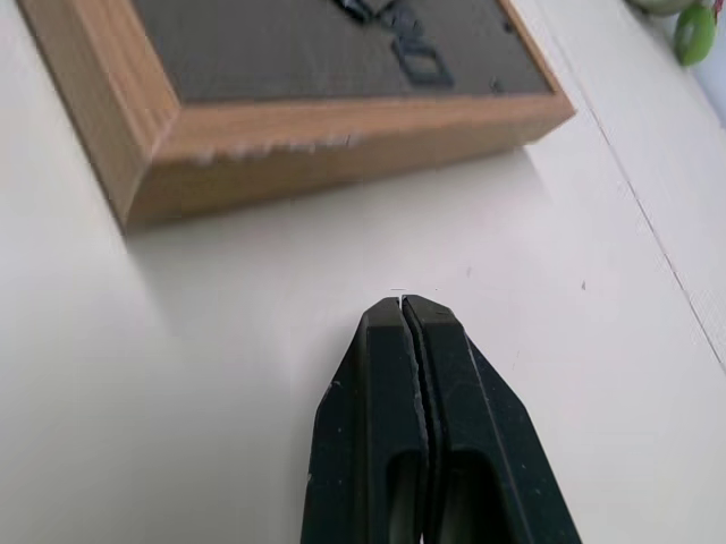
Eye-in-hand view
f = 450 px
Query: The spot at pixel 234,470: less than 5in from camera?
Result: Yep.
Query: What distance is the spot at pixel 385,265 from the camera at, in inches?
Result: It's roughly 4.8in from the lens.
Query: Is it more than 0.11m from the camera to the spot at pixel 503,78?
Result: Yep.
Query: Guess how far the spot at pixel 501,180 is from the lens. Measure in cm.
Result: 17.7cm or so.
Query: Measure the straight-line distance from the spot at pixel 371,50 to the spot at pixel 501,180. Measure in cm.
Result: I get 8.3cm.
